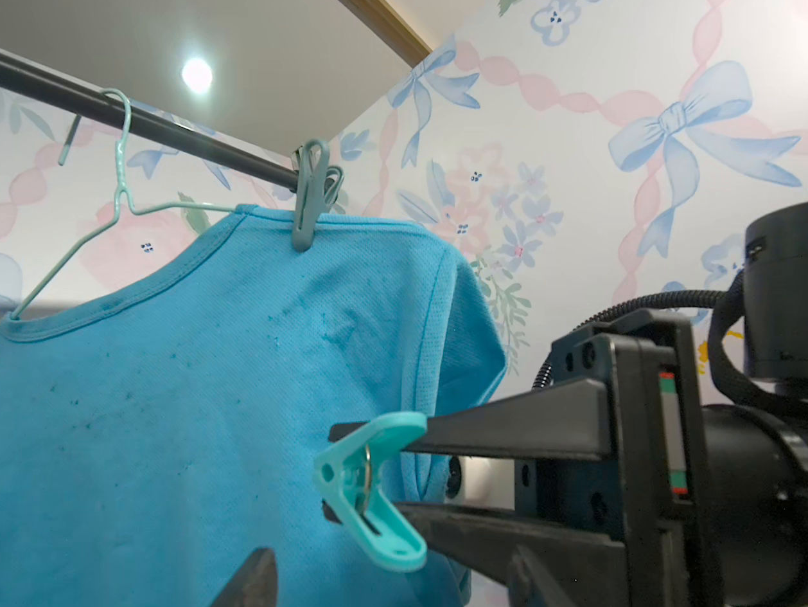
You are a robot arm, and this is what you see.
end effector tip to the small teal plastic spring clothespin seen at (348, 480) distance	0.026 metres
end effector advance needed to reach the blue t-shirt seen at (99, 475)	0.125 metres
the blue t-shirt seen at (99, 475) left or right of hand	left
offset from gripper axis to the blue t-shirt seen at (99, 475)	0.173 metres left / 0.104 metres down
